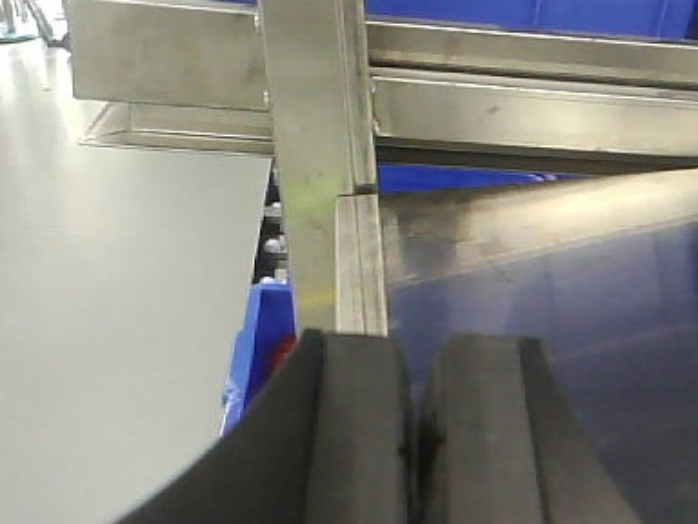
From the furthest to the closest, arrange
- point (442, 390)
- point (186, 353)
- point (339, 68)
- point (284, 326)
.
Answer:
1. point (186, 353)
2. point (284, 326)
3. point (339, 68)
4. point (442, 390)

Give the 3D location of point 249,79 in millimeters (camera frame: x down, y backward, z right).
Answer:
(-119, -584, -65)

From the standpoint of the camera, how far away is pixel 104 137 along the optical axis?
632mm

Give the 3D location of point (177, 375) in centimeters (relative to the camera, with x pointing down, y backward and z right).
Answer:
(20.9, -171.1, -31.7)

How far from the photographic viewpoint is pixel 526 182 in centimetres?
57.6

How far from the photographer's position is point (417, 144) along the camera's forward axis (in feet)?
1.893

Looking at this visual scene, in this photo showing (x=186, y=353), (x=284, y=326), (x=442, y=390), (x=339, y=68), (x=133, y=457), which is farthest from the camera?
(x=186, y=353)

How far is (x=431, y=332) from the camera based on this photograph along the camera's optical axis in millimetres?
410

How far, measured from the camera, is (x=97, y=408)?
1638 millimetres

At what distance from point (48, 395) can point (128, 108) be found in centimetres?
118.1

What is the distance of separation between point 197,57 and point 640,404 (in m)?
0.367

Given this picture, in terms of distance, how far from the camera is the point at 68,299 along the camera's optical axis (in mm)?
2028

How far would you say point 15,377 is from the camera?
5.765ft

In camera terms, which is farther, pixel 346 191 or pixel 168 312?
pixel 168 312

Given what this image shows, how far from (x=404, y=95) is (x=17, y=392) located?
1365 millimetres

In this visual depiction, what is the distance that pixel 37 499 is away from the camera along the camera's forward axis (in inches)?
56.46

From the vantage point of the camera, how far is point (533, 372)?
10.5 cm

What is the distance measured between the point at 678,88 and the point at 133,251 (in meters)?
1.802

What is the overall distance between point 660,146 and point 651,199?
65mm

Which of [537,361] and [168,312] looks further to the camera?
[168,312]

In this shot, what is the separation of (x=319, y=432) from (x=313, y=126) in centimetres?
46.8

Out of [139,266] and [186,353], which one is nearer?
[186,353]

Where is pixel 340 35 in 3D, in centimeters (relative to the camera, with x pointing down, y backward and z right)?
(-13.3, -52.2, -0.5)
